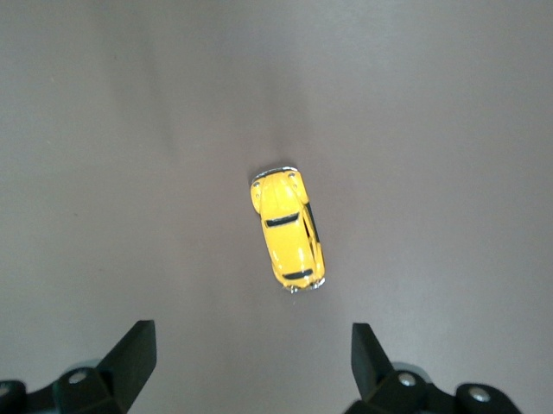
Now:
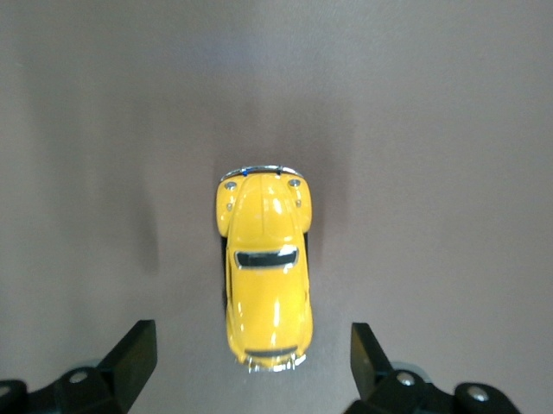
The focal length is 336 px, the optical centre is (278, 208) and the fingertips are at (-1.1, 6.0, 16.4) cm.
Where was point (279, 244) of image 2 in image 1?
[288, 211]
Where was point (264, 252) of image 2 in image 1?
[281, 217]
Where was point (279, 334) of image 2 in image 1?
[299, 262]
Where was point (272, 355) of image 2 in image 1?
[299, 276]
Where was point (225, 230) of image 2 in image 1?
[258, 210]
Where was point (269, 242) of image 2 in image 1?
[282, 212]
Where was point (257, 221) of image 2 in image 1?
[273, 200]
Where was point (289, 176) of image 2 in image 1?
[289, 171]
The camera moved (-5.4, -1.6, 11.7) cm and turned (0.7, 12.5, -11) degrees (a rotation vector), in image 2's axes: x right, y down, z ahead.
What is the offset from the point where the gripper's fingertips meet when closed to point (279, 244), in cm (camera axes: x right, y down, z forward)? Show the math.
In image 1: (288, 211)
Lens distortion: small
With the camera's turn undone = (288, 211) rotated by (-0.7, -12.5, 11) degrees = (213, 210)
Disparity in x = 213 - 279 = -66 px
Pixels from centre = 213 - 278 = -65 px
Depth = (focal length × move right - pixels from centre × move ahead) / disparity = (336 × (-5.4) - (-65) × 11.7) / (-66) = (-1814.4 - (-760.5)) / (-66) = -1053.9 / (-66) = 16.0 cm
Right of the camera = (x - centre x) × depth / focal length = (279 - 278) × 16.0 / 336 = 0.0 cm
Down from the camera = (y - centre y) × depth / focal length = (244 - 208) × 16.0 / 336 = 1.7 cm
From the fingertips = (right, down, depth) - fingertips = (0.0, 1.7, 16.0) - (-1.1, 6.0, 16.4) = (1.1, -4.3, -0.4) cm
Between the fingers? no
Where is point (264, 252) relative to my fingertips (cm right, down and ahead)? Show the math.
In image 1: (281, 217)
Lens distortion: small
With the camera's turn undone = (281, 217) rotated by (-0.7, -12.5, 11) degrees = (205, 215)
Disparity in x = 205 - 264 = -59 px
Pixels from centre = 205 - 278 = -73 px
Depth = (focal length × move right - pixels from centre × move ahead) / disparity = (336 × (-5.4) - (-73) × 11.7) / (-59) = (-1814.4 - (-854.1)) / (-59) = -960.3 / (-59) = 16.3 cm
Right of the camera = (x - centre x) × depth / focal length = (264 - 278) × 16.3 / 336 = -0.7 cm
Down from the camera = (y - centre y) × depth / focal length = (252 - 208) × 16.3 / 336 = 2.1 cm
From the fingertips = (right, down, depth) - fingertips = (-0.7, 2.1, 16.3) - (-1.1, 6.0, 16.4) = (0.4, -3.9, -0.1) cm
Between the fingers? no
